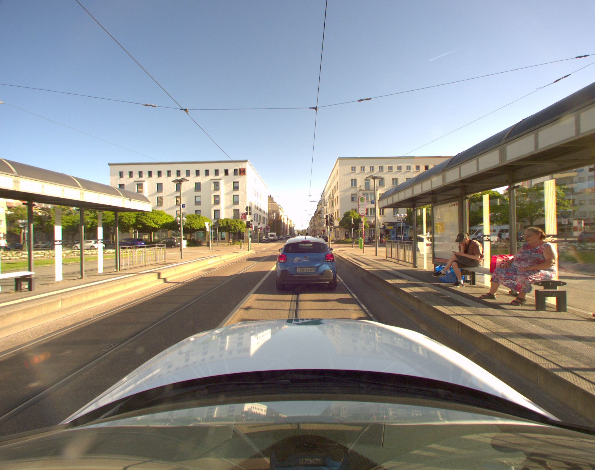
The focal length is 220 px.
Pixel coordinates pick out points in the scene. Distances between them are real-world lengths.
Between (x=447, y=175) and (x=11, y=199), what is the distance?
32.7 feet

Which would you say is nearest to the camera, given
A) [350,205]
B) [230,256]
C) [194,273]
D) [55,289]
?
[55,289]

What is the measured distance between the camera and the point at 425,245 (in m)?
7.70

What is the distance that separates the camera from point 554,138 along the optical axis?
2.51 meters

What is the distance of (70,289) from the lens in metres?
5.42

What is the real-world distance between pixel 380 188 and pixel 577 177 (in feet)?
168

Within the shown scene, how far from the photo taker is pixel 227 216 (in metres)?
48.5

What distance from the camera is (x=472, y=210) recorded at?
121 ft

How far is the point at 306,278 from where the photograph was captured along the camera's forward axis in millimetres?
5853

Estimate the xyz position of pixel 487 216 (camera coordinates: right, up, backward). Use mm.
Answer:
(4269, 391, -5124)

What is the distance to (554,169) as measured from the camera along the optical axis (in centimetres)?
372

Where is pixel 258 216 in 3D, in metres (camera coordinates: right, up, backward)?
(-11.72, 4.68, -59.79)

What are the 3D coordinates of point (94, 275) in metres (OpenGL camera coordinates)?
(-7.16, -1.45, -7.71)

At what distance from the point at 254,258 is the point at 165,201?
43.6m

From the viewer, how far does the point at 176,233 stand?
134ft

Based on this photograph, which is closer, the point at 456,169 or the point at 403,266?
the point at 456,169

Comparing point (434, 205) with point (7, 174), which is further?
point (434, 205)

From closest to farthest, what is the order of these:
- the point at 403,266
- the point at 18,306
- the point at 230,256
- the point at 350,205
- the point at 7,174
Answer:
the point at 18,306 → the point at 7,174 → the point at 403,266 → the point at 230,256 → the point at 350,205

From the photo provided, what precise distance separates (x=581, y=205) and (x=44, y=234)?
142 metres

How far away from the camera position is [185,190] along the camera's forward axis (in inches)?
1913

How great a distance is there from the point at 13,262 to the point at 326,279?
2119cm

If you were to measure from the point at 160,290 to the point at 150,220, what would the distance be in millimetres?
36231

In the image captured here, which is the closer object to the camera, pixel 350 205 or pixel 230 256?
pixel 230 256
